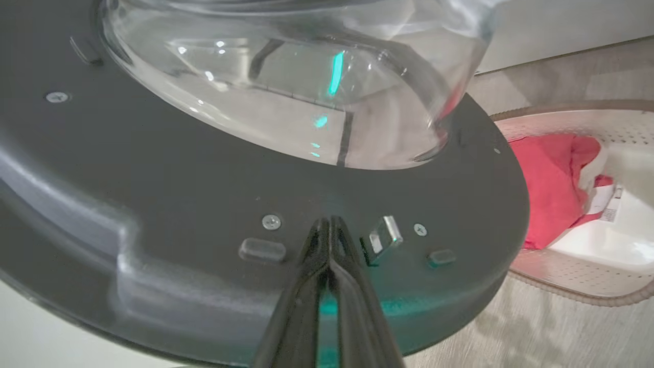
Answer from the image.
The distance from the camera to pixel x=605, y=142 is 0.318 m.
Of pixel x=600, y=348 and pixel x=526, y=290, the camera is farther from pixel x=526, y=290.
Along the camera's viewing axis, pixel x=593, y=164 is 0.329 m out.
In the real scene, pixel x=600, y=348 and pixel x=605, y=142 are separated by 0.323 m, point to point.
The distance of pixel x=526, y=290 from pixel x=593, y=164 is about 0.281 m.
